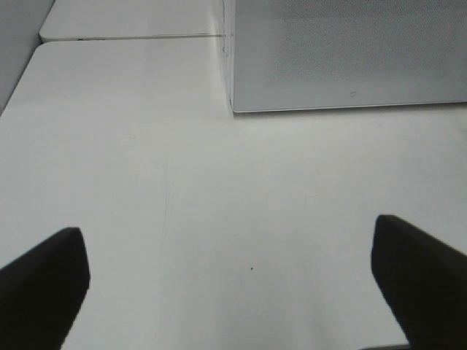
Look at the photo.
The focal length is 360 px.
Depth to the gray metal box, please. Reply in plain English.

About 46.6 centimeters.

